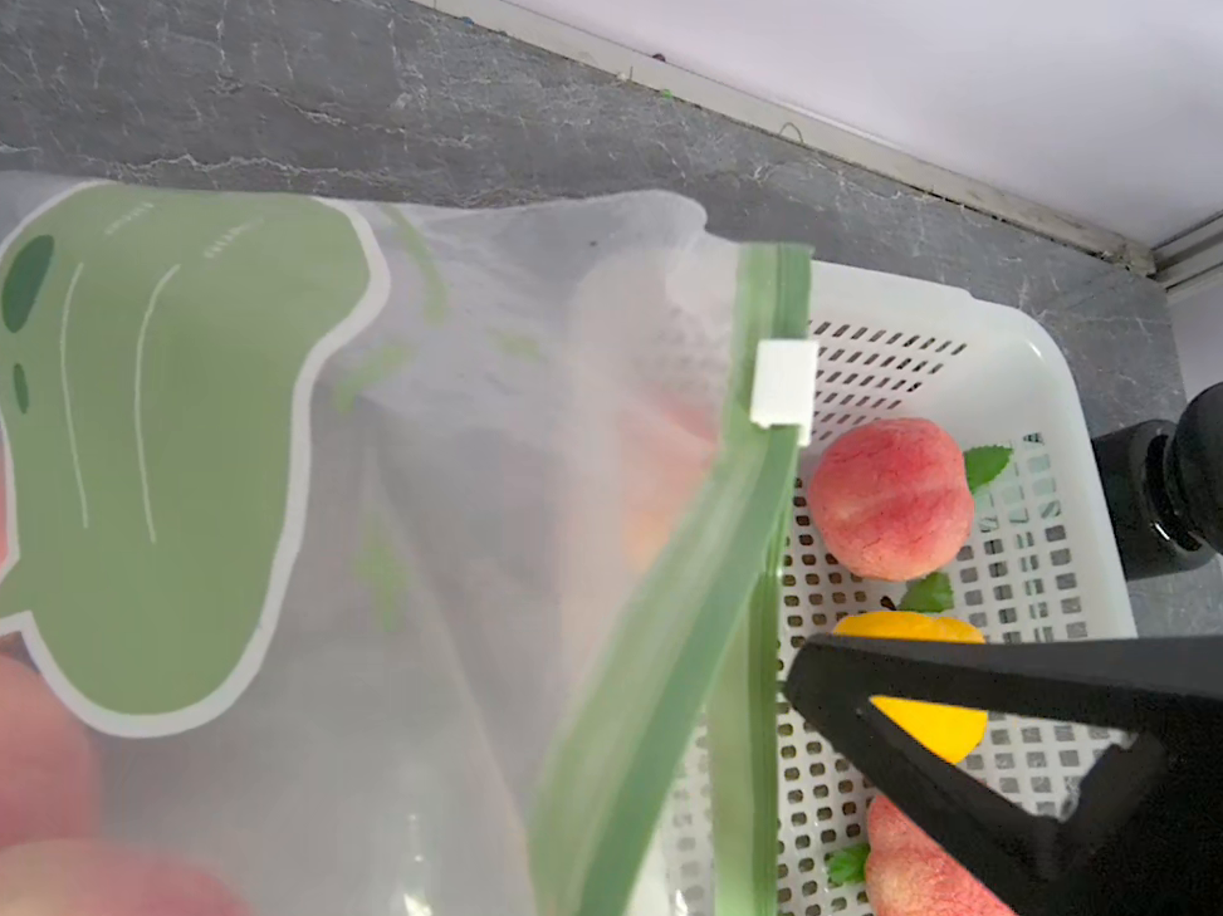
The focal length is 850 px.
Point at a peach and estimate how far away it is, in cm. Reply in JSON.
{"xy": [884, 491], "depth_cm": 37.8}
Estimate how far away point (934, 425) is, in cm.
39.8
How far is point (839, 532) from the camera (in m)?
0.392
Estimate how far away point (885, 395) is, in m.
0.395
